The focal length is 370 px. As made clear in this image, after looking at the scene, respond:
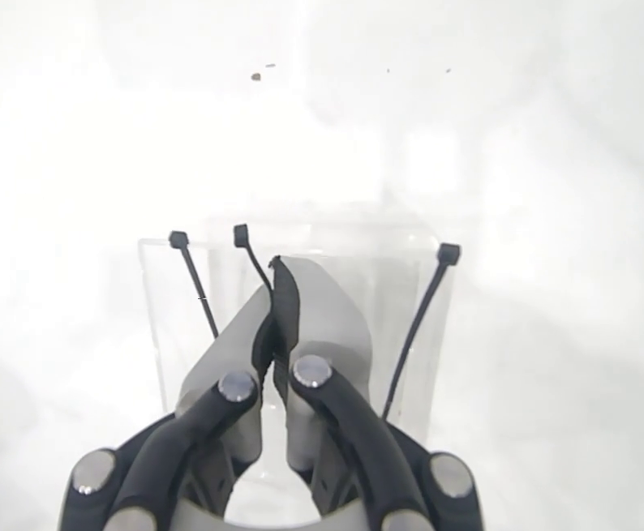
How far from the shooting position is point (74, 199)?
0.499 ft

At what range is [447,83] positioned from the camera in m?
0.116

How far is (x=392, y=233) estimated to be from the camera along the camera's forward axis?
0.133 metres

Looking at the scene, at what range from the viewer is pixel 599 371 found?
13.4 cm

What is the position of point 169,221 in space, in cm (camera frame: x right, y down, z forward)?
(-6.4, -1.8, 14.8)

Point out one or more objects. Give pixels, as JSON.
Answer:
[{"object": "clear stand", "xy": [161, 336]}]

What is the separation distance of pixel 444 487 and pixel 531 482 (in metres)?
0.119

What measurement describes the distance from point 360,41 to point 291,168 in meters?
0.044

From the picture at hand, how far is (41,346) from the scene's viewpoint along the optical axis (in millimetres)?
187

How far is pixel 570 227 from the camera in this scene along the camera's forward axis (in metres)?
0.123

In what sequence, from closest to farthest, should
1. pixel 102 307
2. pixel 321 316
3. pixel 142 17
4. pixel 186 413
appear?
pixel 186 413 < pixel 321 316 < pixel 142 17 < pixel 102 307

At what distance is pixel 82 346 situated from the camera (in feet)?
0.596

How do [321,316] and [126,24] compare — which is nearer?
[321,316]

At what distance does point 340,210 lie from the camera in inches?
5.27

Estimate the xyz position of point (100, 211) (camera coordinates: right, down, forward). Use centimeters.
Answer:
(-9.7, -2.3, 15.2)

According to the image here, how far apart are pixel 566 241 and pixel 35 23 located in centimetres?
20.2

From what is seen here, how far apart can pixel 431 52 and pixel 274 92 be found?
5.0 cm

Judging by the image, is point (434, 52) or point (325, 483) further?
point (434, 52)
